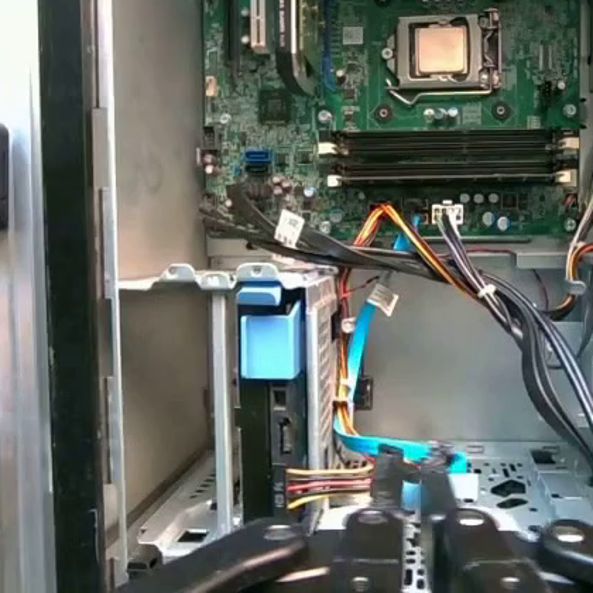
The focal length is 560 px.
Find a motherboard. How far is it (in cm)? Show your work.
Pixel: (393, 55)
Edge pixels: (206, 77), (578, 77)
Apparent span = 578 - 206 = 372 px
Real span ≈ 24.0 cm
Depth = focal length × real span / apparent span = 560 × 24.0 / 372 = 36.1 cm
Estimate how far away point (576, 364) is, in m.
0.28
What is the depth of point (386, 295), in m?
0.33
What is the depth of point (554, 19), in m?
0.35
